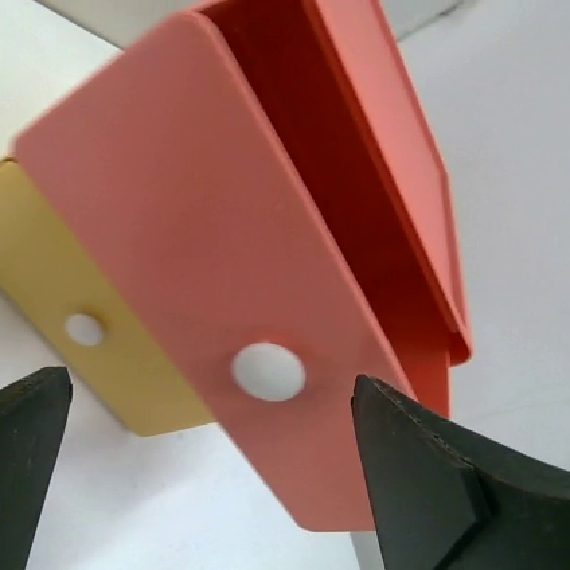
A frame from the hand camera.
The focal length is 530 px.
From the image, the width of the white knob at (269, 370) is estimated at 3 cm.
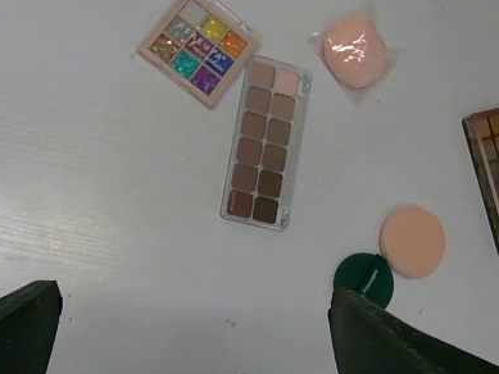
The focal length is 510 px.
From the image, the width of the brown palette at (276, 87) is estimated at 5 cm.
